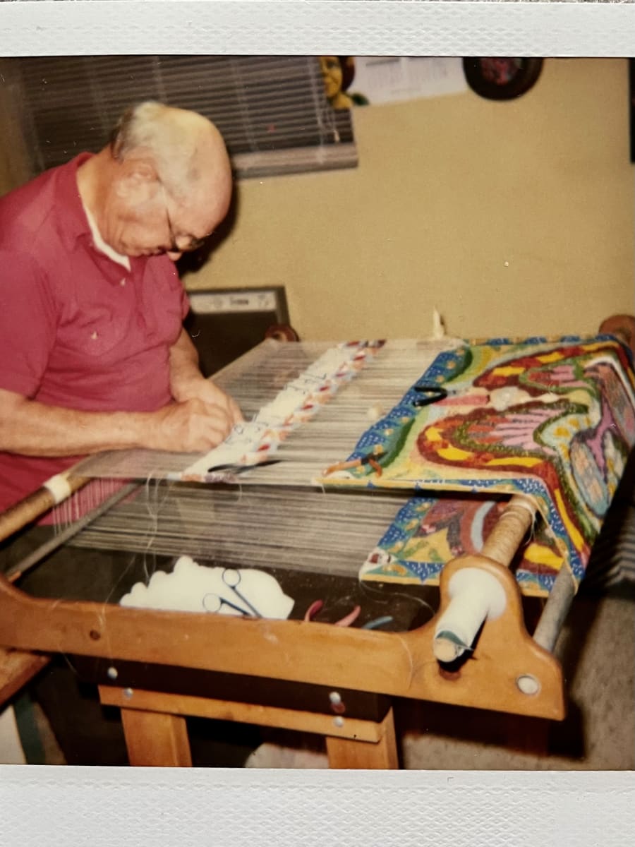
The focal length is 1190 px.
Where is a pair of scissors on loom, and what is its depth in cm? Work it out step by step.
Position in the image: (221, 601)
Edge pixels: (210, 592), (262, 615)
Span in pixels = √((262 − 210)² + (615 − 592)²) = 57 px
Real span ≈ 9.7 cm
Distance = focal length × real span ÷ span in pixels = 1190 × 9.7 ÷ 57 = 202.5 cm
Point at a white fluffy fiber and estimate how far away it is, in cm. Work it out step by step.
Position in the image: (207, 584)
Edge pixels: (132, 588), (293, 601)
Span in pixels = √((293 − 132)² + (601 − 588)²) = 162 px
Real span ≈ 27.7 cm
Distance = focal length × real span ÷ span in pixels = 1190 × 27.7 ÷ 162 = 203.5 cm
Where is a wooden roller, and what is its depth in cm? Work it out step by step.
Position in the image: (482, 584)
Edge pixels: (441, 661), (528, 498)
Span in pixels = √((528 − 441)² + (661 − 498)²) = 185 px
Real span ≈ 26.3 cm
Distance = focal length × real span ÷ span in pixels = 1190 × 26.3 ÷ 185 = 169.2 cm
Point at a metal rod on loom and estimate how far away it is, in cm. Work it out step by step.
Position in the image: (66, 533)
Edge pixels: (7, 577), (137, 483)
Span in pixels = √((137 − 7)² + (577 − 483)²) = 160 px
Real span ≈ 29.3 cm
Distance = focal length × real span ÷ span in pixels = 1190 × 29.3 ÷ 160 = 217.9 cm
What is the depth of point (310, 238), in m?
2.56
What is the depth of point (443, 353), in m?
2.58
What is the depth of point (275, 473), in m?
2.10
